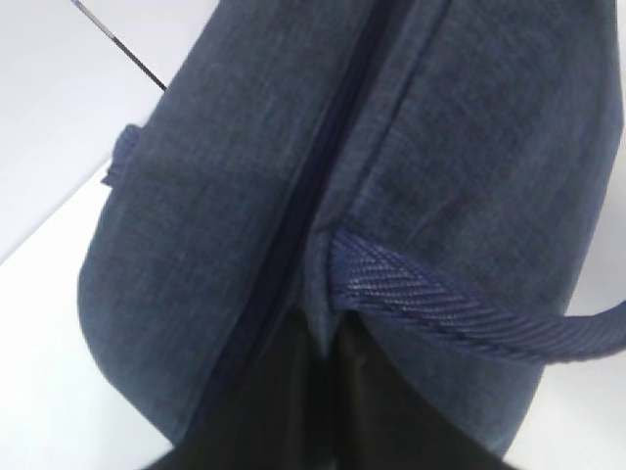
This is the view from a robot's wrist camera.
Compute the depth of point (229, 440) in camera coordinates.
6.7 cm.
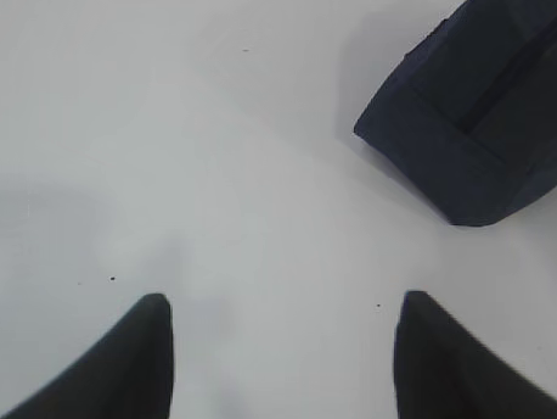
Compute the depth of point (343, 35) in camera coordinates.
56.7 cm.
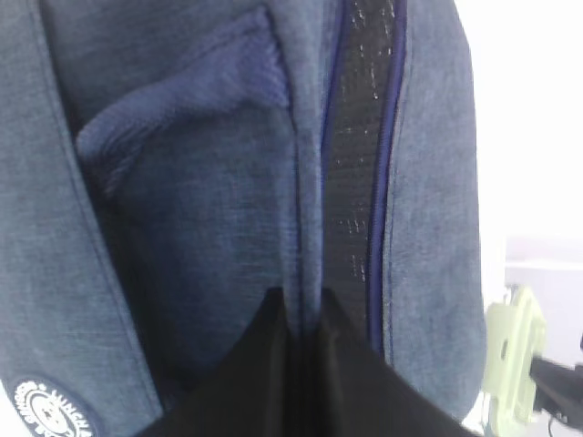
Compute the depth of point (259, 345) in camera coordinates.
8.7 cm.
